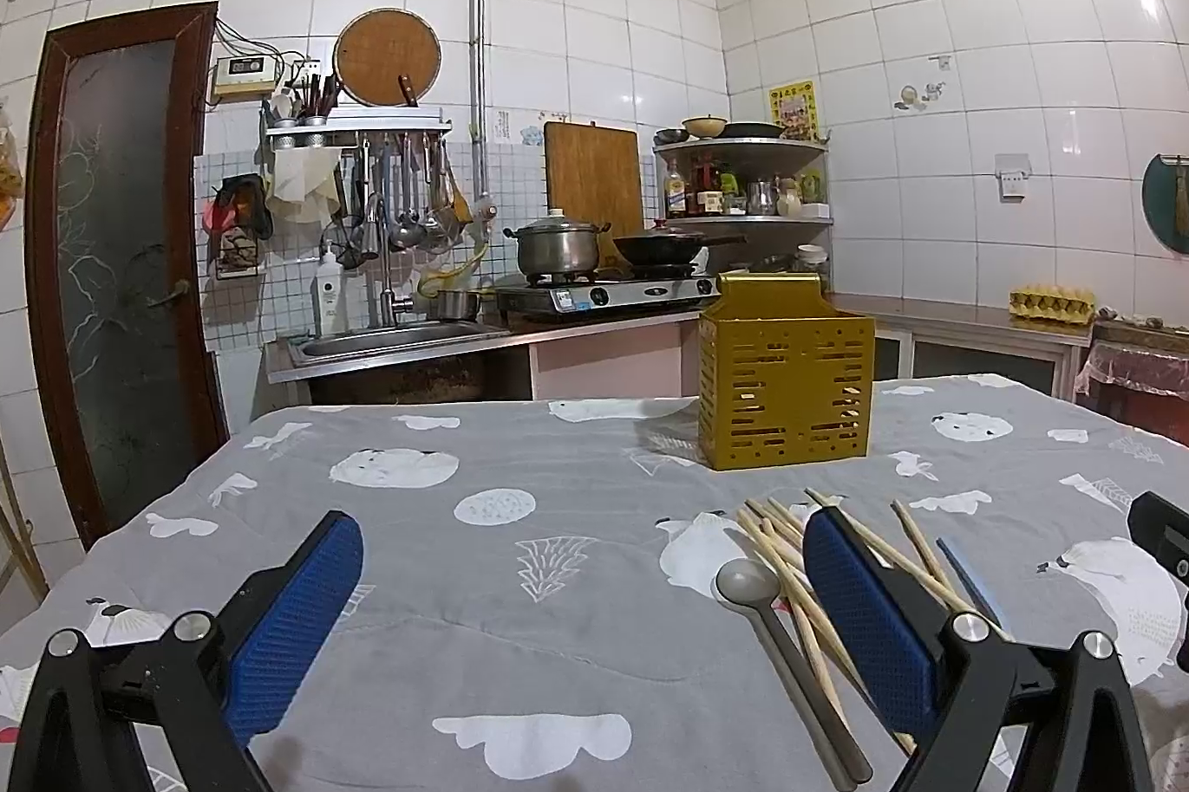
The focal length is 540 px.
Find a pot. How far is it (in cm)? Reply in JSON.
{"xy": [558, 248], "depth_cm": 153.1}
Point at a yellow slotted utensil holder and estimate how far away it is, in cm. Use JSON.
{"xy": [786, 386], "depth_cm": 43.6}
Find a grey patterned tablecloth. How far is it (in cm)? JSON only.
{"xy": [493, 594], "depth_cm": 28.3}
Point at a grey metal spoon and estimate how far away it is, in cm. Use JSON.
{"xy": [788, 672], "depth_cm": 20.4}
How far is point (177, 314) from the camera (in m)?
1.277
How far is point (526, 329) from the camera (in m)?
1.335
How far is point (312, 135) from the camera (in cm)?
134.3
